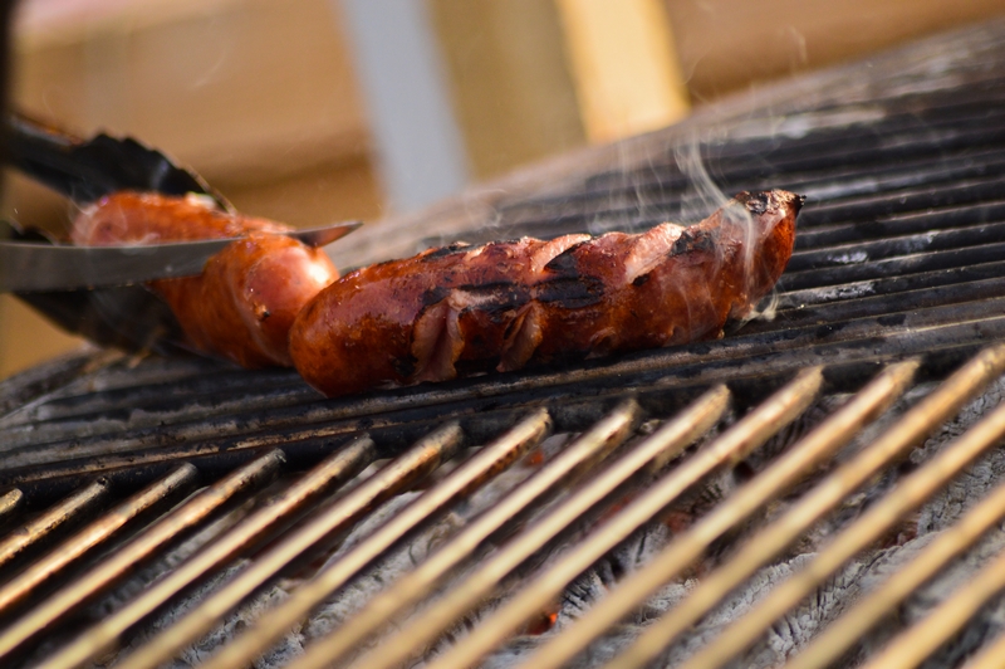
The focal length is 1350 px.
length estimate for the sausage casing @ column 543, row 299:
4.9 inches
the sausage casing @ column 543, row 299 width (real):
1.2 inches
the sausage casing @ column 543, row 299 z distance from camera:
12.8 inches
